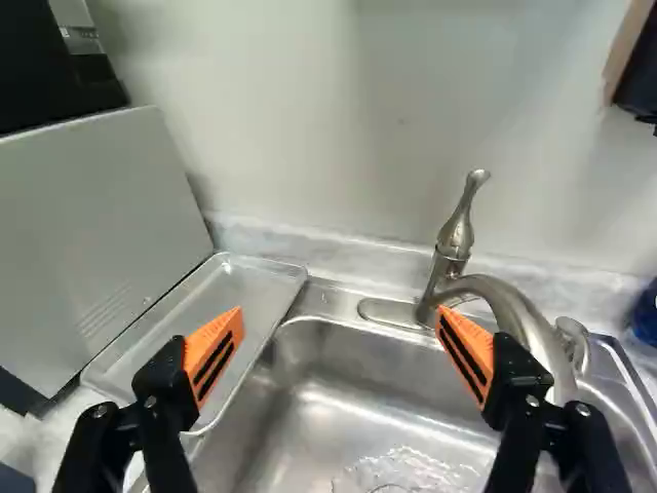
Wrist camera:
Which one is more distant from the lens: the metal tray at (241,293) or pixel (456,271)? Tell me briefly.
Looks like the metal tray at (241,293).
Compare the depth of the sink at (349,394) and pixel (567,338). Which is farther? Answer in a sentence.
The sink at (349,394) lies farther out.
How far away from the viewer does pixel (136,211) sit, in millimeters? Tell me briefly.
Estimated at 380 mm.
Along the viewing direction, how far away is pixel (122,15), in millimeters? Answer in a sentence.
It's 377 mm away.
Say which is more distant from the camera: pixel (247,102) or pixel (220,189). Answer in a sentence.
Pixel (220,189) is deeper.
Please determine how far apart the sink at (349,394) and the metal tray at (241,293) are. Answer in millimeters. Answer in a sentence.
It's about 305 mm.
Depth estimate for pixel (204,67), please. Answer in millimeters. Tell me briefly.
394 mm from the camera.
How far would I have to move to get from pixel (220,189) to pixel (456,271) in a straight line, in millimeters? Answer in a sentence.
I get 496 mm.
